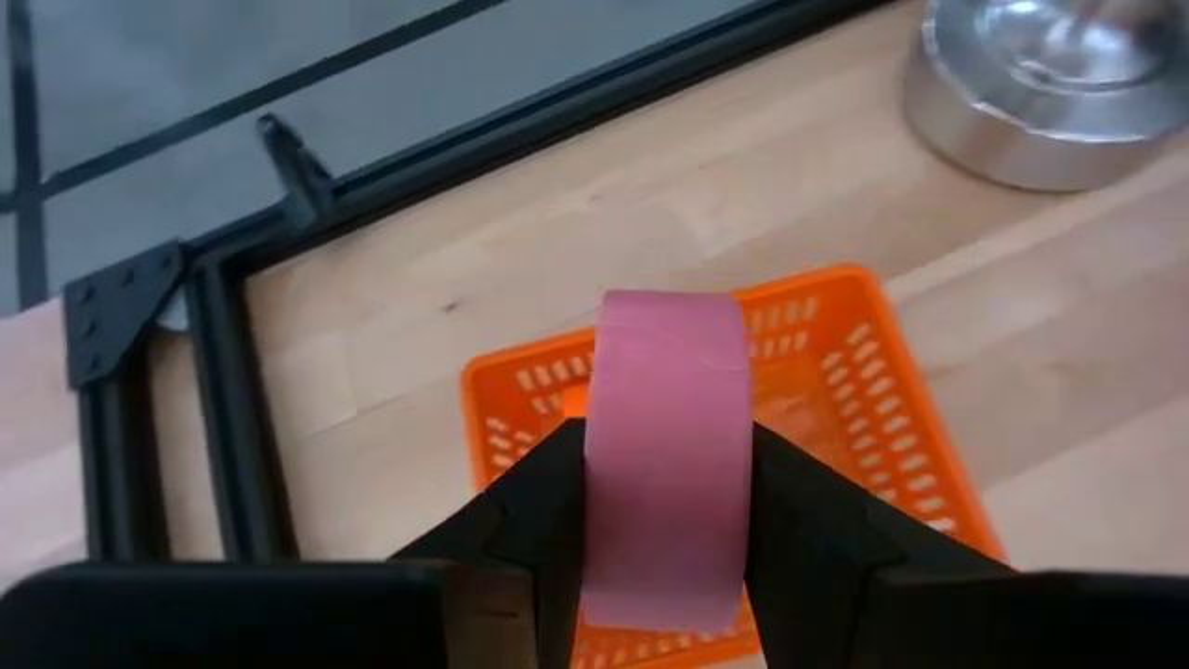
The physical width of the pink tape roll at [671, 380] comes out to 2 cm.
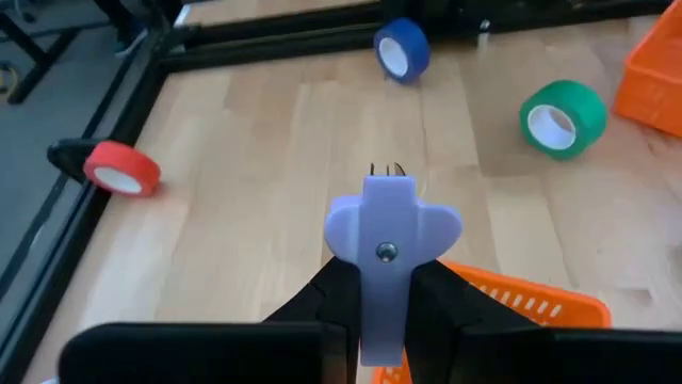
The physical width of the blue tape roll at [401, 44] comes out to 5 cm.
